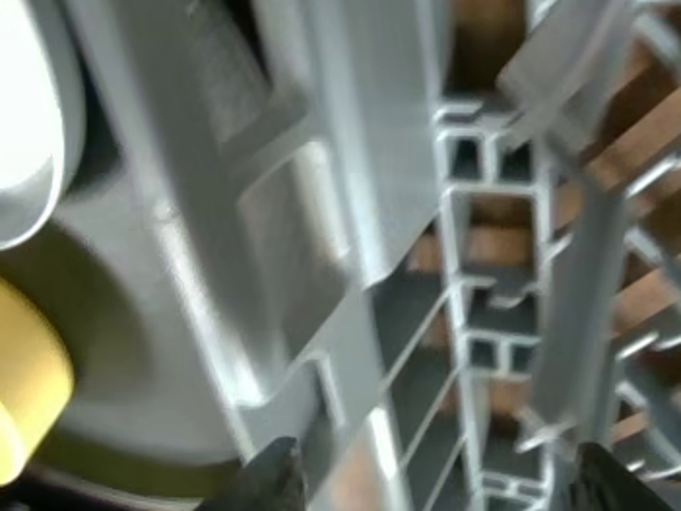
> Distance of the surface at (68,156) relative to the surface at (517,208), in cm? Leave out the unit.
15.3
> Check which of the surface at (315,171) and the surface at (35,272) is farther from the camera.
surface at (35,272)
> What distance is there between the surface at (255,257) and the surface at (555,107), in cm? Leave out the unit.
5.7
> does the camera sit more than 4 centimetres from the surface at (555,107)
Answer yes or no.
Yes.
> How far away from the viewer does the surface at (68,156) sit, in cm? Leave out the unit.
23.0
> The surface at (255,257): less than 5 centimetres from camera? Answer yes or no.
No.
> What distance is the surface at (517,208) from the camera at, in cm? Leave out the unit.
18.0
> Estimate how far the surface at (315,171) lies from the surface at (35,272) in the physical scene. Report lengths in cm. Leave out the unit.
24.0
